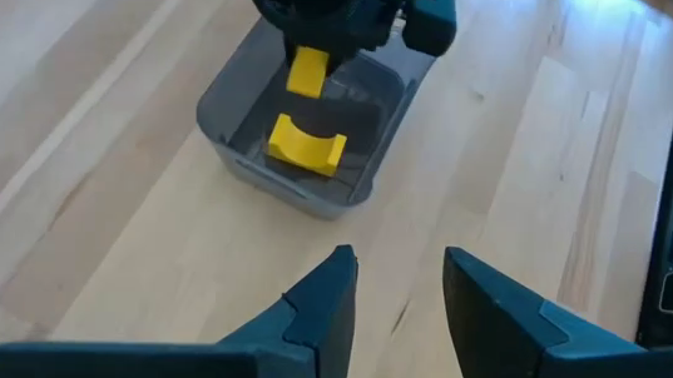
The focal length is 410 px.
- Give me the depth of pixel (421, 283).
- 36.6 centimetres.
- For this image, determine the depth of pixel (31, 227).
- 32.0 centimetres.
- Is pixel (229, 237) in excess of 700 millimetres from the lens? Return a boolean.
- False
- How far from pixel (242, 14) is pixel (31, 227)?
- 27.0 centimetres.
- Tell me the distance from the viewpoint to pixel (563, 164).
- 44.6 centimetres.
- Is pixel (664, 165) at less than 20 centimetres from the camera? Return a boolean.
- False
